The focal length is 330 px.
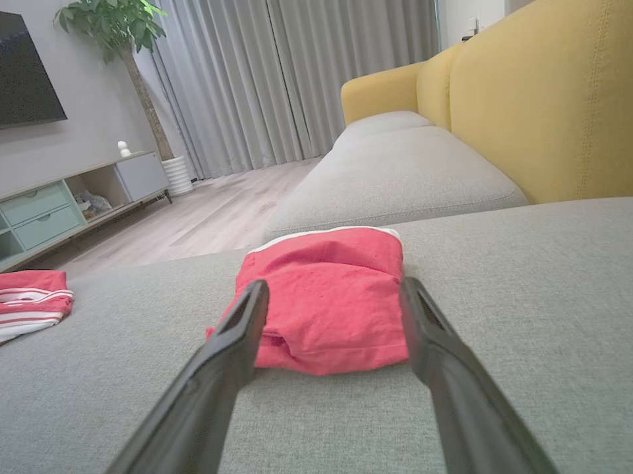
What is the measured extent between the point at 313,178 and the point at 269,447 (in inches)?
32.61

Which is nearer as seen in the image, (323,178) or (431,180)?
(431,180)

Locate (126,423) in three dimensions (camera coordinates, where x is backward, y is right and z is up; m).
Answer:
(-0.229, -0.140, -0.137)

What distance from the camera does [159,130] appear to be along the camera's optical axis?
10.969 ft

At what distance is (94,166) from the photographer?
2.44 m

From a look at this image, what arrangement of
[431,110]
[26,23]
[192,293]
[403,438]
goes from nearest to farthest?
[403,438] → [192,293] → [431,110] → [26,23]

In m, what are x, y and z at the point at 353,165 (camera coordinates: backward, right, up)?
(-0.963, 0.109, 0.208)

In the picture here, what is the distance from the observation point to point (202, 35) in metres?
3.59

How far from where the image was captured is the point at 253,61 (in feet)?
11.83

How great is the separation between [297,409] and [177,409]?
0.16m

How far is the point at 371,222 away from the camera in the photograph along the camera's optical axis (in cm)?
64.5

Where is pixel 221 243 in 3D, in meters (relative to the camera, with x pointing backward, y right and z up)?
(-1.757, -0.508, -0.039)

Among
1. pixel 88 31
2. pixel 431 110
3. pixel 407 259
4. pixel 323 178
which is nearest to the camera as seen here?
pixel 407 259

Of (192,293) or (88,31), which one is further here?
(88,31)

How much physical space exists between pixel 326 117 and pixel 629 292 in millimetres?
3727

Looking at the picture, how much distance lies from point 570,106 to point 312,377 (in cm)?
60.3

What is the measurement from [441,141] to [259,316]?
3.519ft

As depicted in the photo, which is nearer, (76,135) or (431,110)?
(431,110)

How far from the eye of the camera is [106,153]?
2948 mm

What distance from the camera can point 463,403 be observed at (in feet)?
0.21

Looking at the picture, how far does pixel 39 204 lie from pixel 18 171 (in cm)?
48.4

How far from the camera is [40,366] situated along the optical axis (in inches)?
12.69

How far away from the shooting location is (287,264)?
284 millimetres
